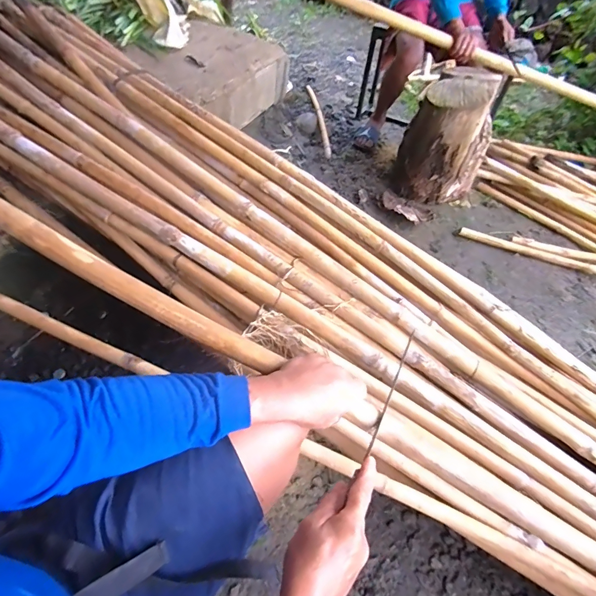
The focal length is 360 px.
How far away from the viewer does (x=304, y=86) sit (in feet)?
7.30

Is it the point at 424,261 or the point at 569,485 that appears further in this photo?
the point at 424,261

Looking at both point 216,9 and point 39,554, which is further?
point 216,9

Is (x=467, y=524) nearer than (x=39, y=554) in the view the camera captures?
No

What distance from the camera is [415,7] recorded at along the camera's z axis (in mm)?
1477

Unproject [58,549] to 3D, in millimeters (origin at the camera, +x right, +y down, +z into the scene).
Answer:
(-257, 270, 392)

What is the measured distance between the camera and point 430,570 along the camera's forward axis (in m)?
0.73

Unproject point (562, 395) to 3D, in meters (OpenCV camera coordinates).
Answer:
(0.556, 0.206, 0.766)

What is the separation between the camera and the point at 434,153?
4.289ft

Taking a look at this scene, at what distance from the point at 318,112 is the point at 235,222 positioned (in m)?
1.25

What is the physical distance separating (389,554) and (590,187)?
1.67m

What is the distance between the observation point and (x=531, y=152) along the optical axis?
5.390ft

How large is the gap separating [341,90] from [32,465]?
2510 mm

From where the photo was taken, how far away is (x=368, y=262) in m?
0.85

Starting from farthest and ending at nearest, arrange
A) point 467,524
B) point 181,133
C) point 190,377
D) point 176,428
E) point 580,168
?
point 580,168, point 181,133, point 467,524, point 190,377, point 176,428

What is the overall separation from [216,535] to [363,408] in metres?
0.23

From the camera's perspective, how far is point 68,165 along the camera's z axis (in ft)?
2.57

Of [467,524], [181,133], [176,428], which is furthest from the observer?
[181,133]

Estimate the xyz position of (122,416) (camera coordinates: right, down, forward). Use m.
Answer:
(-0.167, 0.113, 0.348)

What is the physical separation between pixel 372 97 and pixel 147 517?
210.6 centimetres

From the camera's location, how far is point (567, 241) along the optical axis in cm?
144.8

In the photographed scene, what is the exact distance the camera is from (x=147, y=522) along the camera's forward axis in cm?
42.1

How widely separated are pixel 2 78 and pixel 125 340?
694 millimetres
